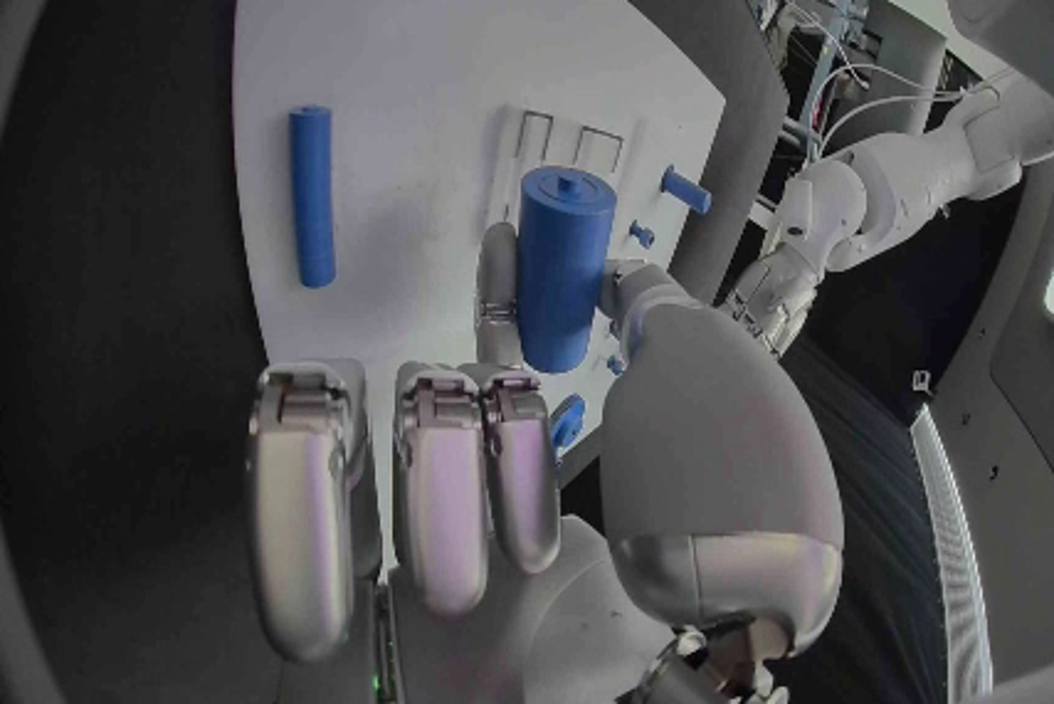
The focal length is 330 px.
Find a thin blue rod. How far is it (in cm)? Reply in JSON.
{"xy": [312, 196], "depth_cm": 8.7}
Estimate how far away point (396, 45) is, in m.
0.095
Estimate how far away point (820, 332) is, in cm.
190.2
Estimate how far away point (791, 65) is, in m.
1.422
